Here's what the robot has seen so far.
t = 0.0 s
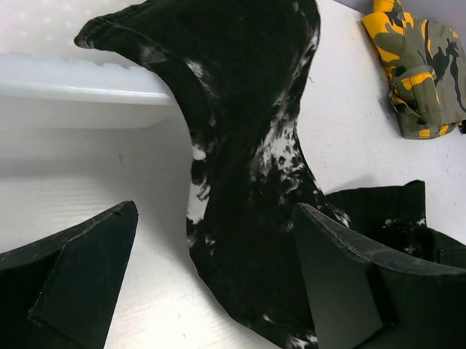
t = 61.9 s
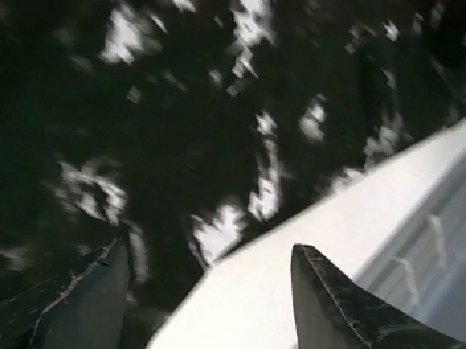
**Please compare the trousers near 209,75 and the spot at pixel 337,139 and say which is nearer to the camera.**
the trousers near 209,75

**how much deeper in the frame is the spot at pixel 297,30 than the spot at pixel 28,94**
12.4 cm

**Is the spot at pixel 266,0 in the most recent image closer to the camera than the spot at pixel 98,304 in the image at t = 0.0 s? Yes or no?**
no

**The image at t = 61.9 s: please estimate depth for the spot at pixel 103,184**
23.1 cm

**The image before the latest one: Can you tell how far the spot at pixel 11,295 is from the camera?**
6.3 cm

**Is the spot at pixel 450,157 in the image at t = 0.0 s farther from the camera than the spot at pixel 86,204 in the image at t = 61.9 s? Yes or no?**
yes

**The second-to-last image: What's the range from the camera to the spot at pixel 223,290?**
29.0 cm

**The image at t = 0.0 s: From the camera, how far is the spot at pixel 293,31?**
20.3 cm

